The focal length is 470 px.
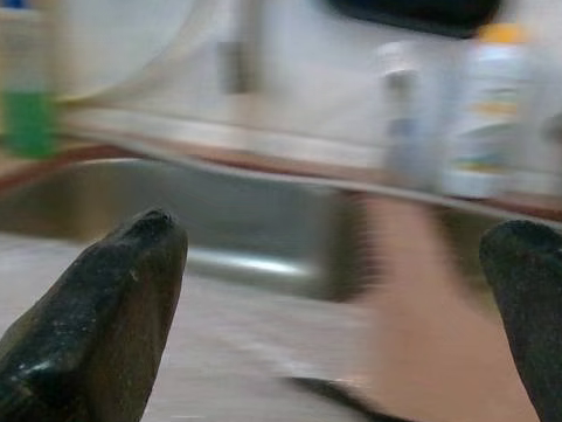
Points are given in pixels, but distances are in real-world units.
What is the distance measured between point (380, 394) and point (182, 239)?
0.676 feet

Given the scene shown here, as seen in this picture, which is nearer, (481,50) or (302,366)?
(302,366)

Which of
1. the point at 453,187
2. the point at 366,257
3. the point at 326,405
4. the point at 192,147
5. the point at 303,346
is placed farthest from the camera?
the point at 192,147

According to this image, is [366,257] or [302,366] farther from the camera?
[366,257]

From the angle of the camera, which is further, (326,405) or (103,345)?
(326,405)

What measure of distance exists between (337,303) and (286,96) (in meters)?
0.447

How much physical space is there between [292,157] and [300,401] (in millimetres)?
528

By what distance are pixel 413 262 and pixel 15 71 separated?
50.1 cm

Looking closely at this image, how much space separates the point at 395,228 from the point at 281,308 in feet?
0.817

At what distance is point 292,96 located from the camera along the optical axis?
2.307 ft

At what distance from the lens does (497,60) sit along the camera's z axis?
1.913 ft

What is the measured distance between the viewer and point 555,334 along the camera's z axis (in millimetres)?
74

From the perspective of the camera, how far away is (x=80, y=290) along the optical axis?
66mm

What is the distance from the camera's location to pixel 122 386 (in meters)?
0.068

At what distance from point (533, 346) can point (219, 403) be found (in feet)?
0.593

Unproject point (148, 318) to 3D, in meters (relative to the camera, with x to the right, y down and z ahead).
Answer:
(-0.022, 0.018, 0.077)

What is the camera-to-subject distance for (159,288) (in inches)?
3.20

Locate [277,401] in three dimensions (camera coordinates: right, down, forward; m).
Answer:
(-0.002, 0.096, 0.236)

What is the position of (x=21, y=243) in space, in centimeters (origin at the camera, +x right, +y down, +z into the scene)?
(-18.9, 2.4, 34.5)

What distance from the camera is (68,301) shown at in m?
0.064

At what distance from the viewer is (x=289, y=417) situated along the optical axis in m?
0.228

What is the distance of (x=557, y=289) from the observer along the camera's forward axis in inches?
2.89

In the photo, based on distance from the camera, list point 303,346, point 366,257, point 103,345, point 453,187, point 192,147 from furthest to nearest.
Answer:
point 192,147 → point 453,187 → point 366,257 → point 303,346 → point 103,345
